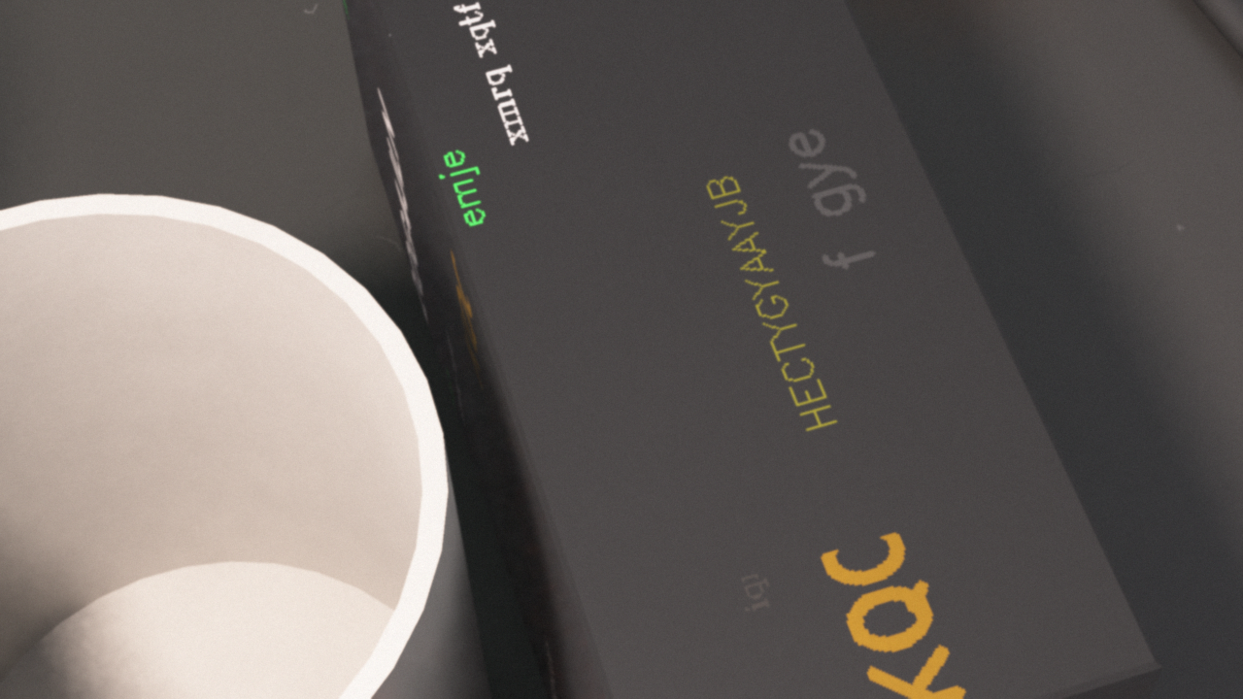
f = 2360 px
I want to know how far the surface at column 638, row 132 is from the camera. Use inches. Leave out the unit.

12.7

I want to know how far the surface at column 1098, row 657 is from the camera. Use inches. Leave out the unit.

11.1

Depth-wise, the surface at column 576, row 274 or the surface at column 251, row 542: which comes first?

surface at column 576, row 274

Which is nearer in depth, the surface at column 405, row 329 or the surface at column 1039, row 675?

surface at column 1039, row 675

